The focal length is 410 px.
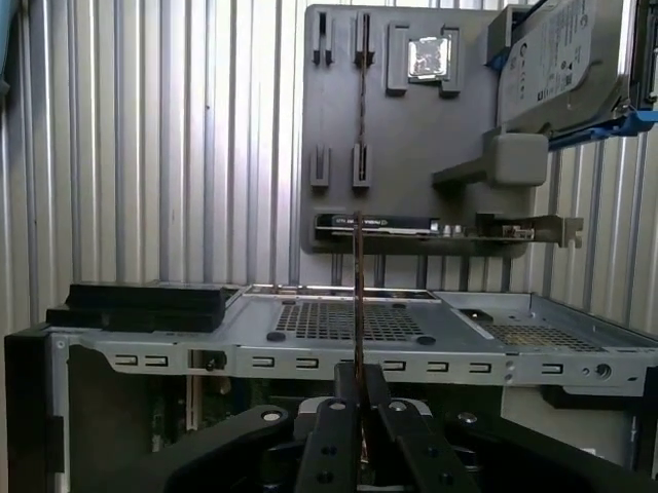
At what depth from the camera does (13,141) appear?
0.35 m

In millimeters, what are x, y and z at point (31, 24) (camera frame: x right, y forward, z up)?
(-257, 347, 195)

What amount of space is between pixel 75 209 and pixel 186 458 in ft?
1.14

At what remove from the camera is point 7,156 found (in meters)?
0.35

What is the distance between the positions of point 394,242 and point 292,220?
0.308ft

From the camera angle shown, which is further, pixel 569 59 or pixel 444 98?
pixel 444 98

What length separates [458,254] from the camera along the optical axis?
372mm

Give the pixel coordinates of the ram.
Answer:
(358, 288)

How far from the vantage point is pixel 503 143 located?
0.23 m

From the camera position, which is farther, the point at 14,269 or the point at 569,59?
the point at 14,269

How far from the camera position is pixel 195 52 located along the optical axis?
1.153ft

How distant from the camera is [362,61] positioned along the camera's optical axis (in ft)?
1.11

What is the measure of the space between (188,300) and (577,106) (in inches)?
10.35

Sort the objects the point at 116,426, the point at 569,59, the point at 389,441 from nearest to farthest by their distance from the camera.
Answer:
the point at 389,441 < the point at 569,59 < the point at 116,426

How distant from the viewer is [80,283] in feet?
0.78

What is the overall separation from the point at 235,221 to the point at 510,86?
10.11 inches

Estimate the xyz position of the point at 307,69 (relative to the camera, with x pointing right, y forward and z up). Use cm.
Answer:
(-1.9, 34.9, 15.7)

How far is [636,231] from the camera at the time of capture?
1.234 ft
